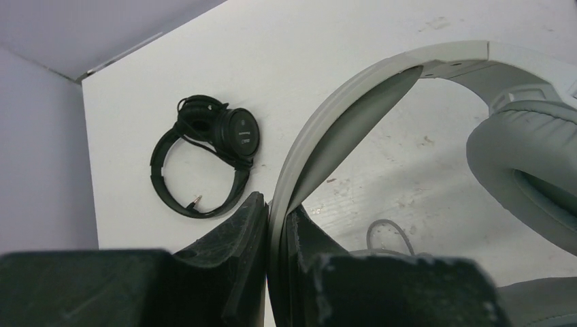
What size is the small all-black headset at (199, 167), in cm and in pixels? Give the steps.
Real span ≈ 16.7 cm
Endpoints: (183, 215), (222, 103)
Span in pixels = sqrt((222 - 183)^2 + (215 - 103)^2) = 119 px
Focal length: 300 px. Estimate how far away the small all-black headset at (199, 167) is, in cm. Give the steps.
Depth = focal length * real span / span in pixels = 300 * 16.7 / 119 = 42.1 cm
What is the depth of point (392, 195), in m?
0.35
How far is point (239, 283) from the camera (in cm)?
7.0
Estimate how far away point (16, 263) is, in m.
0.03
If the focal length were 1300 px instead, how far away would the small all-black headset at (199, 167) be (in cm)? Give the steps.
Depth = focal length * real span / span in pixels = 1300 * 16.7 / 119 = 182.4 cm
